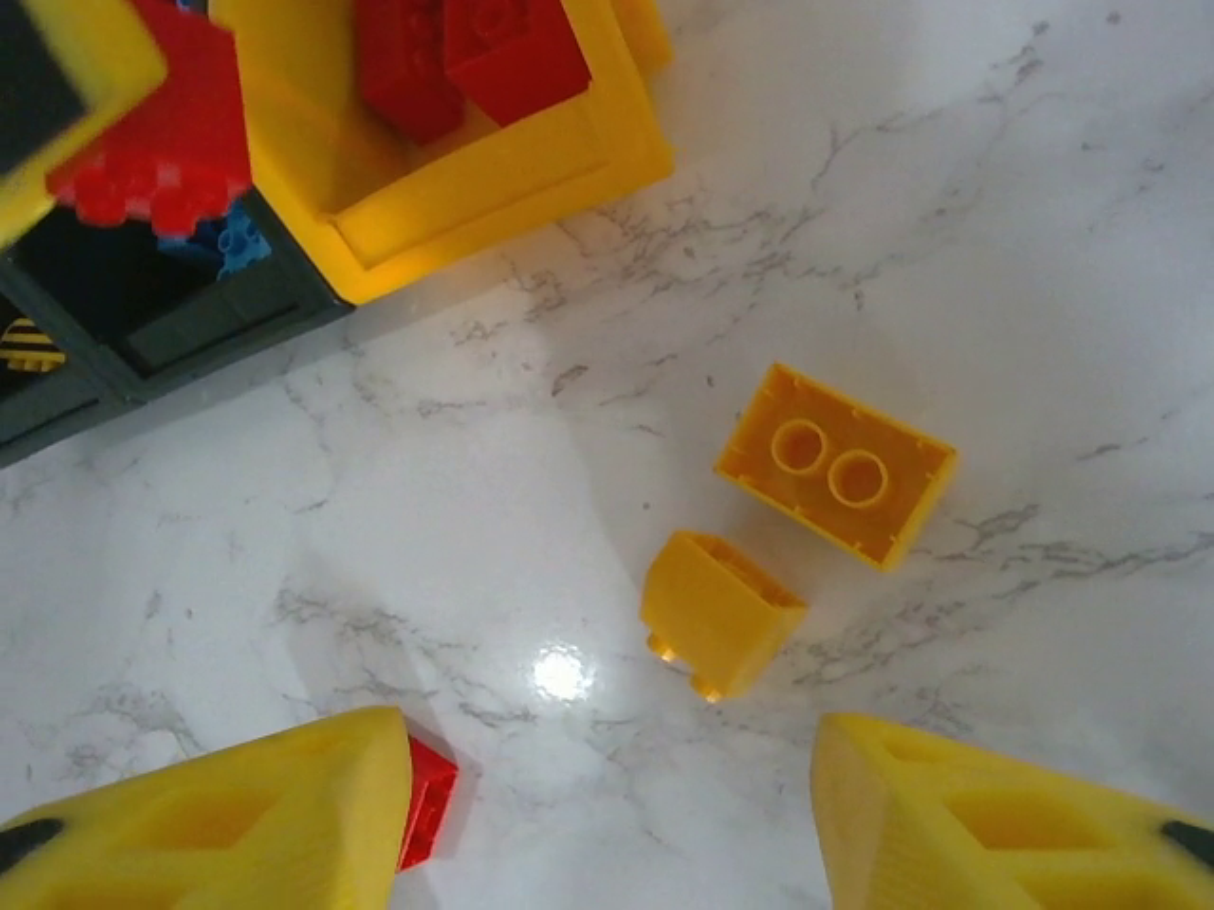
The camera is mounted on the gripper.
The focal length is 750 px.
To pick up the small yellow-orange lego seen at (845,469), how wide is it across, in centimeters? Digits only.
3.0
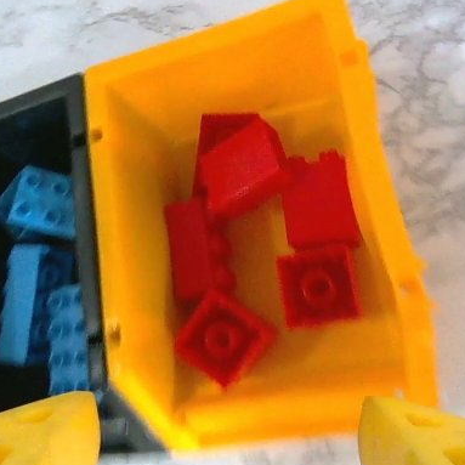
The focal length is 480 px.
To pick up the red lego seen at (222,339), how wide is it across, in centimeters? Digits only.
3.5
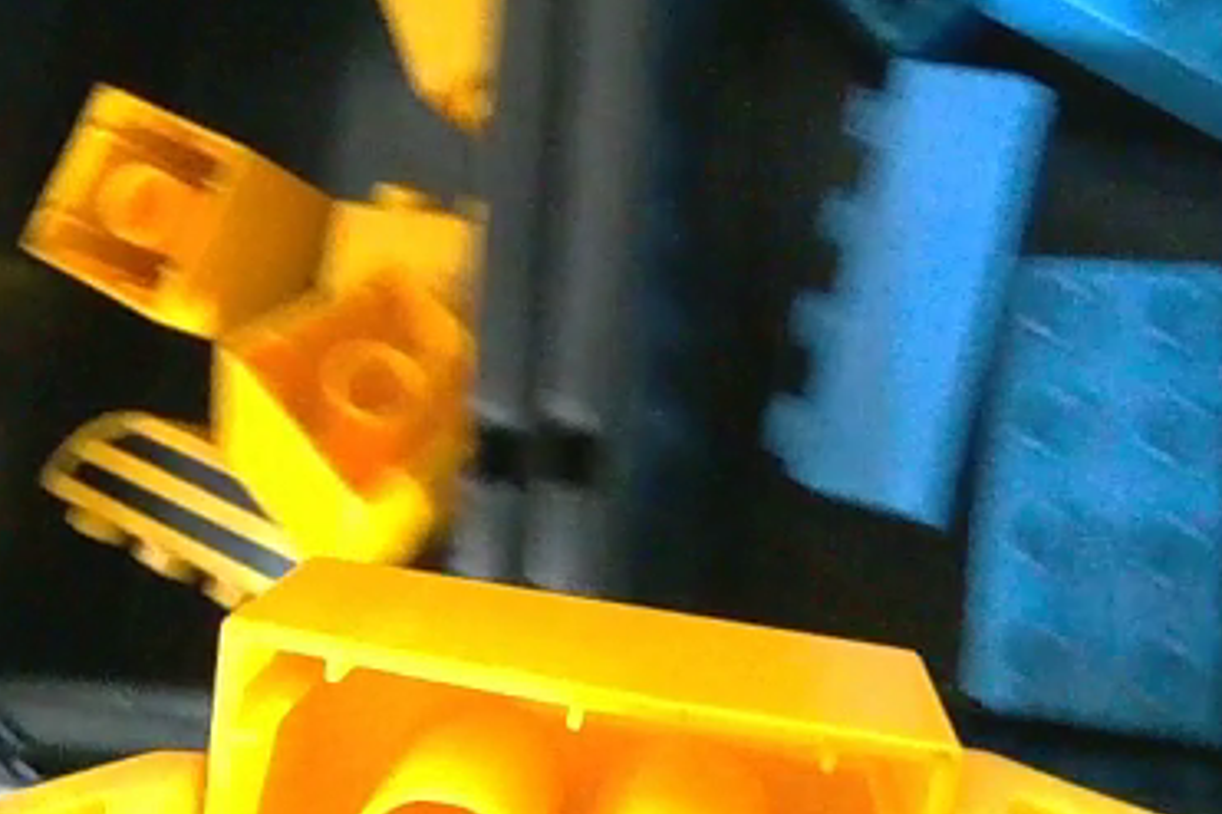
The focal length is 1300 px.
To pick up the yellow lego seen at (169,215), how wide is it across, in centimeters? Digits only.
3.2
